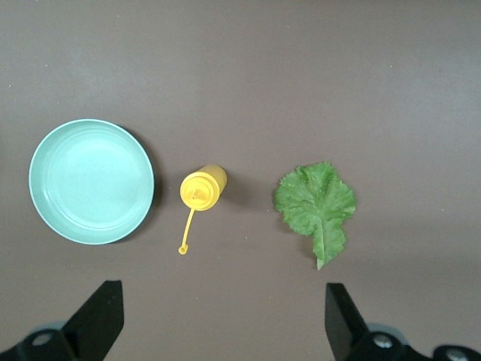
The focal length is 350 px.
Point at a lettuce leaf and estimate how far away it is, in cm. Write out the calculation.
Pixel: (314, 201)
Opposite edges: (293, 171), (345, 243)
Span in the image = sqrt((345 - 293)^2 + (243 - 171)^2) = 89 px
True span: about 14.3 cm
Depth = focal length * true span / span in the image = 350 * 14.3 / 89 = 56.2 cm
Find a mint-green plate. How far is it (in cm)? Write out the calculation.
Pixel: (92, 181)
Opposite edges: (29, 181), (153, 181)
Span in the image = 153 - 29 = 124 px
True span: about 19.8 cm
Depth = focal length * true span / span in the image = 350 * 19.8 / 124 = 55.9 cm
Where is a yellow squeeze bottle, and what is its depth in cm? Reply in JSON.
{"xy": [201, 186], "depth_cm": 40.6}
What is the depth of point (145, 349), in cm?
59.1
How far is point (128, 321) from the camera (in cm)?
58.6
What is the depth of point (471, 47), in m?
0.528
